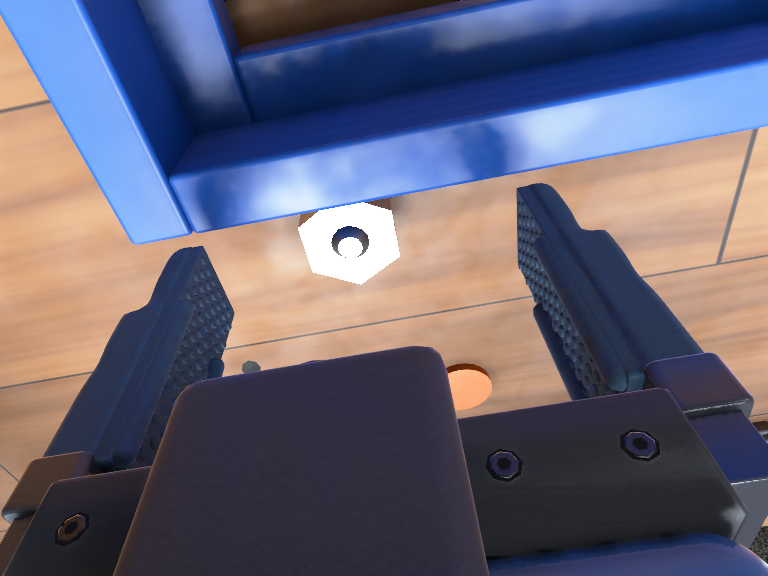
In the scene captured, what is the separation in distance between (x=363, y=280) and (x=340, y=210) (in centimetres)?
3.6

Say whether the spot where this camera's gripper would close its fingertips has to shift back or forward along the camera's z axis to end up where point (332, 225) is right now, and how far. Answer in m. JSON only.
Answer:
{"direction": "forward", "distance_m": 0.044}

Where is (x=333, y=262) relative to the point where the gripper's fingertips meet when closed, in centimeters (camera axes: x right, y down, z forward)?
(-1.6, 0.0, 5.4)

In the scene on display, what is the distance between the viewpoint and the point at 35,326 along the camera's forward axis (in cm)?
25.9

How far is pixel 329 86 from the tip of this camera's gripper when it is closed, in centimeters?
6.6

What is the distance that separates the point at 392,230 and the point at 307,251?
36 millimetres

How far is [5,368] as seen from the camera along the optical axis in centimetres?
27.6

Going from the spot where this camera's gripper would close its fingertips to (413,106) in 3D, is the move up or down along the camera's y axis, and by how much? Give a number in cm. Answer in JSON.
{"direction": "up", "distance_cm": 5.0}

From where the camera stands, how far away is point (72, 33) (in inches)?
5.18

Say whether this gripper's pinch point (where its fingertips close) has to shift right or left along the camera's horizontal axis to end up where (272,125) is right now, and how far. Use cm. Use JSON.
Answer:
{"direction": "left", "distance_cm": 3.4}

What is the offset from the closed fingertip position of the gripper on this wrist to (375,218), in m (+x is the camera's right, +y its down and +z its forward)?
(0.002, -0.017, 0.043)

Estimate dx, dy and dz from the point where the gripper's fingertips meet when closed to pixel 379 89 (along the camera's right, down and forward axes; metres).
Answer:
(0.004, -0.061, 0.022)

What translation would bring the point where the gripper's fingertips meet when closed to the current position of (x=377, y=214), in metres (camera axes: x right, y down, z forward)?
(0.003, -0.019, 0.042)

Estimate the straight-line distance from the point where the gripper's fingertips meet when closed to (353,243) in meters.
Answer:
0.046

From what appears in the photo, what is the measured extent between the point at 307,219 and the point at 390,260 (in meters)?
0.039

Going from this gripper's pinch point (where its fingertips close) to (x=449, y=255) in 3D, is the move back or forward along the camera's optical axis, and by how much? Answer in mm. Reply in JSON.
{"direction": "forward", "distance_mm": 89}

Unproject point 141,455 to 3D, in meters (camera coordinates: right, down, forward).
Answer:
(-0.050, 0.034, 0.103)

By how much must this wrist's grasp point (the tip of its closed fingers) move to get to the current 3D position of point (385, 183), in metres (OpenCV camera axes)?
(0.006, -0.023, 0.004)

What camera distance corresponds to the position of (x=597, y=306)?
0.333 ft

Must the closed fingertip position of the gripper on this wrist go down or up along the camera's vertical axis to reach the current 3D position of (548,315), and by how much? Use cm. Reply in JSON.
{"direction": "down", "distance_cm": 1.8}
